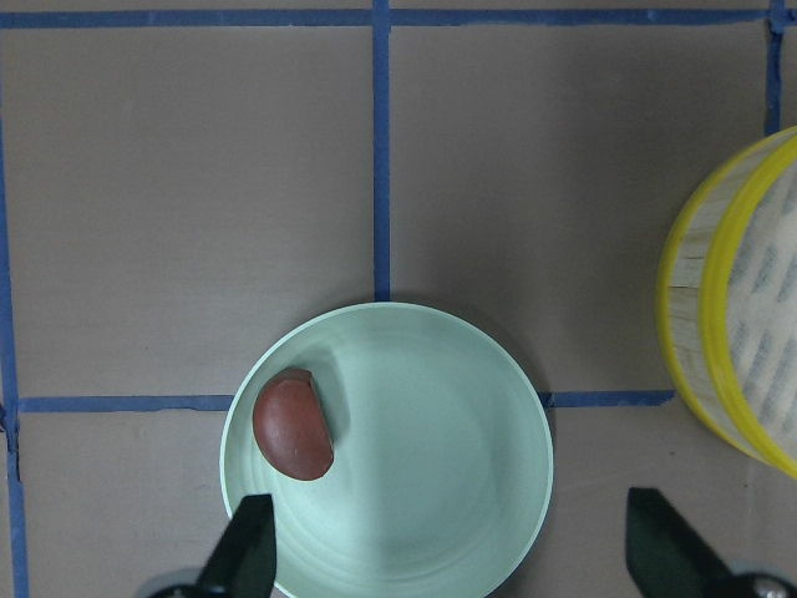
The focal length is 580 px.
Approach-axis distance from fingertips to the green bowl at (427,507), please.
In the pointing direction, the distance still to close between the jaws and the green bowl at (427,507) is 20.0 centimetres.

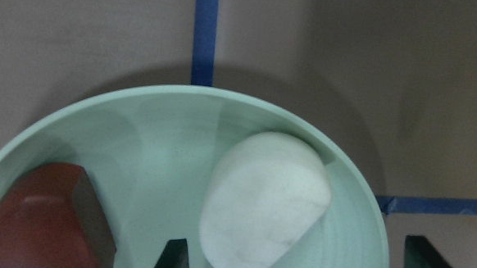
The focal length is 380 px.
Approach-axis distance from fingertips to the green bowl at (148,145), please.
In the pointing direction, the distance still to close between the jaws and the green bowl at (148,145) is 1.8 centimetres.

